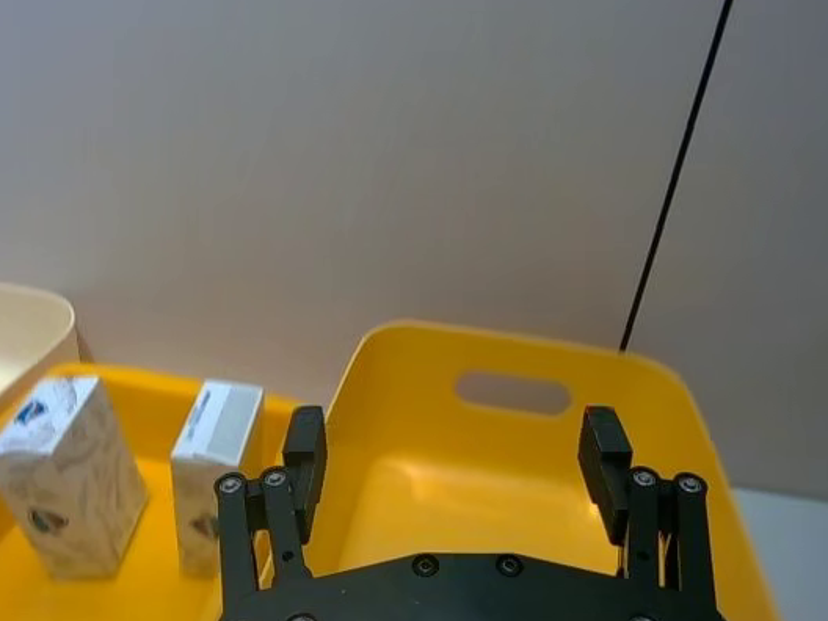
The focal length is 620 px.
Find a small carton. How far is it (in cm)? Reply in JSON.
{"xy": [63, 471], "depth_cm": 30.8}
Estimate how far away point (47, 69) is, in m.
0.380
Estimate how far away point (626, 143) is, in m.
0.353
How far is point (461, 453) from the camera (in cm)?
44.7
